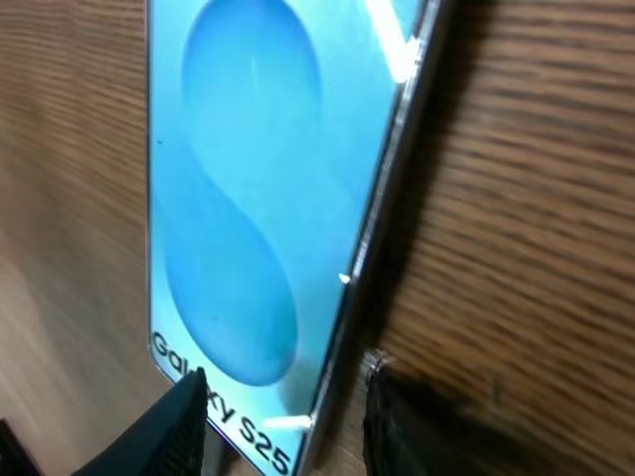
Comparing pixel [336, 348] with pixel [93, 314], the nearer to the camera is pixel [336, 348].
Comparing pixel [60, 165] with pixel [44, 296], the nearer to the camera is pixel [60, 165].
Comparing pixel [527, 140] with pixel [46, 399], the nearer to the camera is pixel [527, 140].
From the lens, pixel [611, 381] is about 67 mm away.
